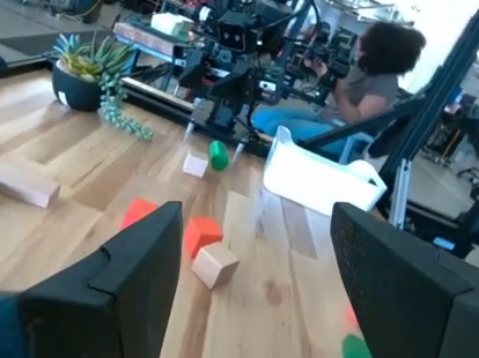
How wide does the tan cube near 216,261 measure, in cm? To grasp the tan cube near 216,261, the gripper must open about 4.3 centimeters.
